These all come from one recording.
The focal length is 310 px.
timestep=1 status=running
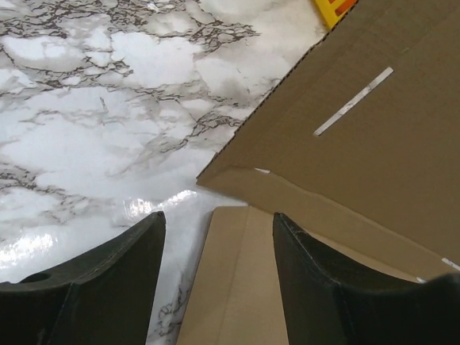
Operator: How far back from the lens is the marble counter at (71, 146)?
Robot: Around 17.4cm.
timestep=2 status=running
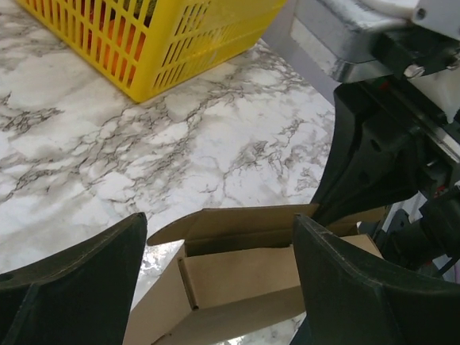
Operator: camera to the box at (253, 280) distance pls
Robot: Around 18.6cm.
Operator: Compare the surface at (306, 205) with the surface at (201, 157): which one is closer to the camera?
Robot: The surface at (306, 205).
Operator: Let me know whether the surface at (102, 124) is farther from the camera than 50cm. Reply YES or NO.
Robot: NO.
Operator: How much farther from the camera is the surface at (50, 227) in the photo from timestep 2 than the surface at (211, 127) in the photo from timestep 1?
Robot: 7.0cm.
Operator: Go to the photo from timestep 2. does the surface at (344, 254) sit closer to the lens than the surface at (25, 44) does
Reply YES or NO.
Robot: YES.
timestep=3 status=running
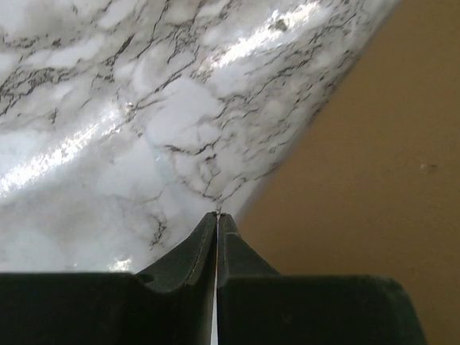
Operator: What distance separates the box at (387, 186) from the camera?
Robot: Around 11.6cm.
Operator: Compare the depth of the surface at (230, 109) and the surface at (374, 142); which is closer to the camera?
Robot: The surface at (374, 142).
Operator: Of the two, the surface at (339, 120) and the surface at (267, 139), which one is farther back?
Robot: The surface at (267, 139).
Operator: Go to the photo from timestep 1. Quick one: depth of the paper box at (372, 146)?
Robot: Around 18.5cm.
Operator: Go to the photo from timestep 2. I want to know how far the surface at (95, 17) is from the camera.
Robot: Around 37.7cm.
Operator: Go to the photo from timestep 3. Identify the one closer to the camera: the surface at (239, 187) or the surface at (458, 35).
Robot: The surface at (458, 35).
